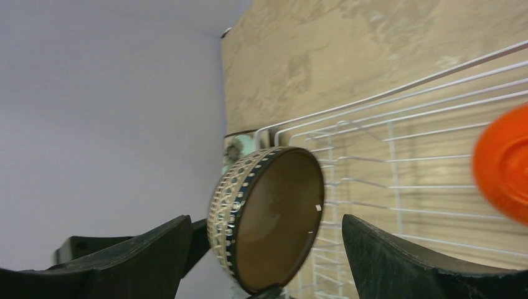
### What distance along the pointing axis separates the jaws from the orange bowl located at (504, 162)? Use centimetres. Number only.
5.7

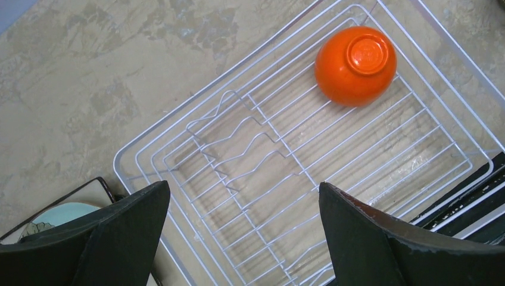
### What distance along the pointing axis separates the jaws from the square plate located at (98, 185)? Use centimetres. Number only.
14.1

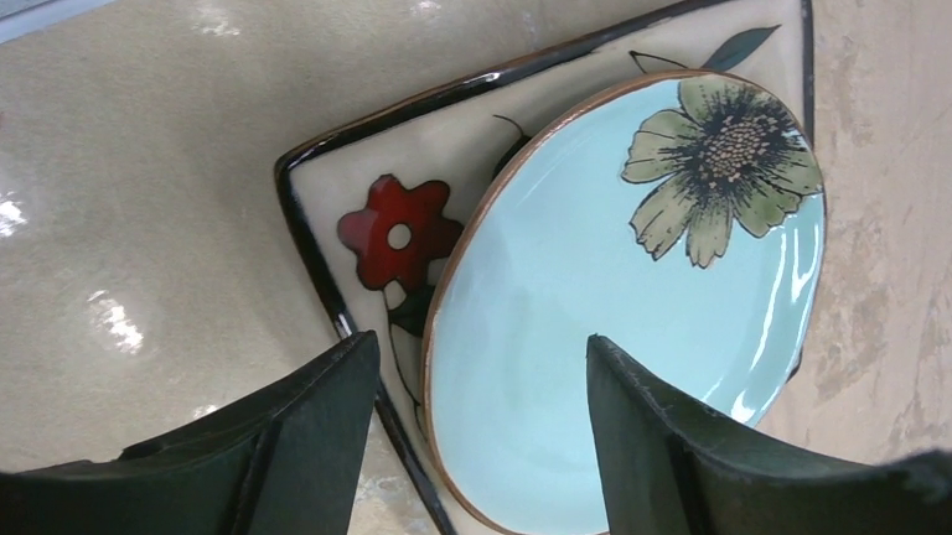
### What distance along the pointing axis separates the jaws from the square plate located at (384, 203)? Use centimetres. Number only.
3.8

